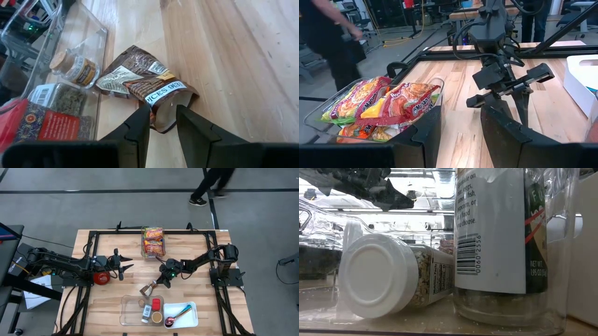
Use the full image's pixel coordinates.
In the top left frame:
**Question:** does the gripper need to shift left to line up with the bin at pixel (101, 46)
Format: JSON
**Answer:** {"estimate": true}

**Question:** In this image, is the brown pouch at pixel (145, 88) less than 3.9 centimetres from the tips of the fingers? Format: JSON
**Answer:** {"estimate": true}

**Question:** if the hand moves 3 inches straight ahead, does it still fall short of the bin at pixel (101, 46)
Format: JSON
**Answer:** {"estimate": true}

